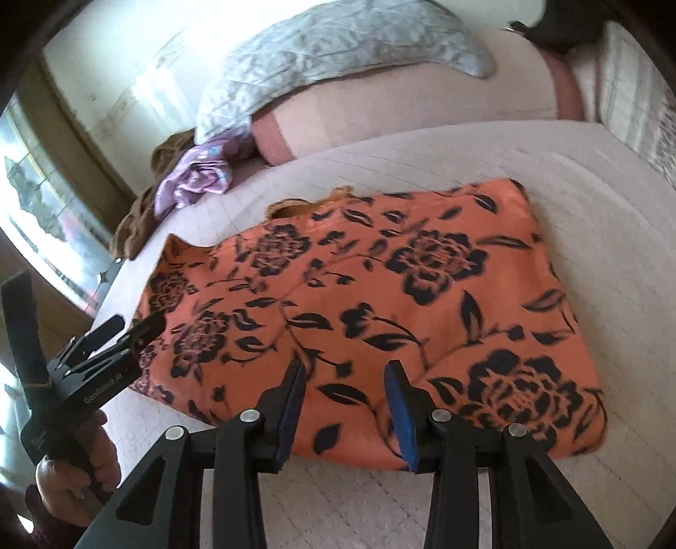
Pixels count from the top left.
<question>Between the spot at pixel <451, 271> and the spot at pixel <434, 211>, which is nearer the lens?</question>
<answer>the spot at pixel <451, 271></answer>
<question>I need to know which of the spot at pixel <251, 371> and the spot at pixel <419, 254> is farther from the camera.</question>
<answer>the spot at pixel <419, 254></answer>
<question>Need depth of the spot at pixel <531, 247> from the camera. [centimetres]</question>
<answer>approx. 16.3 centimeters</answer>
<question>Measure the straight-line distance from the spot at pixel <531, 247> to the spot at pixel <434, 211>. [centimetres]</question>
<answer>approx. 9.5 centimeters</answer>
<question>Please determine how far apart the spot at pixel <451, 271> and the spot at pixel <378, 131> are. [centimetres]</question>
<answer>approx. 42.7 centimeters</answer>
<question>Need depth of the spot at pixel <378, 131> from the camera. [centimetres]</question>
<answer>approx. 45.3 centimeters</answer>
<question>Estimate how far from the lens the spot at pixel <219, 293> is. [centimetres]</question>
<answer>approx. 24.8 centimeters</answer>
